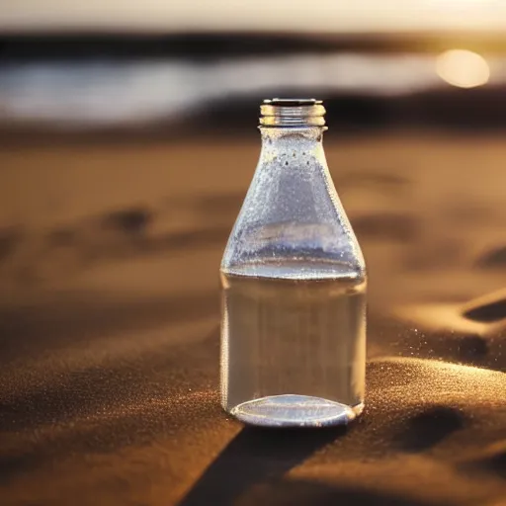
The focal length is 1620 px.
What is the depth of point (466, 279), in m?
1.203
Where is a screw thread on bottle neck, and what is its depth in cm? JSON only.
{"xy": [292, 113], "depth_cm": 82.5}
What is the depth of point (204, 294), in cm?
114.6
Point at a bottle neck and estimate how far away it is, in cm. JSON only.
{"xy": [292, 139], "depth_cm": 83.6}
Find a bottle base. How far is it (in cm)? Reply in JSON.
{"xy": [295, 411], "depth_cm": 83.3}
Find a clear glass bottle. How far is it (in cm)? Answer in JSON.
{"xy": [292, 286], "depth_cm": 84.2}
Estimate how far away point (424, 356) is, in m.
0.969
